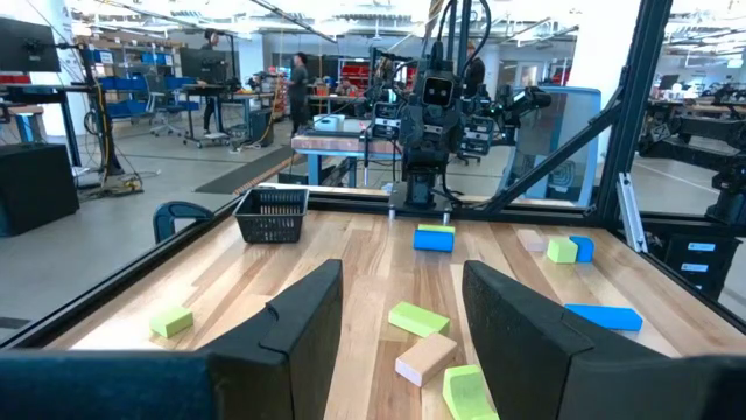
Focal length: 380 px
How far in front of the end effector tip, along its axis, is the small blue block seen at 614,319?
0.262m

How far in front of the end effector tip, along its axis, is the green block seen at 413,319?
0.257m

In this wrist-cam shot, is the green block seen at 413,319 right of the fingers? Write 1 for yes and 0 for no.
1

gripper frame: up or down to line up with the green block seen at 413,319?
down

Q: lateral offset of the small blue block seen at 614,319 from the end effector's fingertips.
right: 0.259m

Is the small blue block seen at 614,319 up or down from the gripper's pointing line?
down

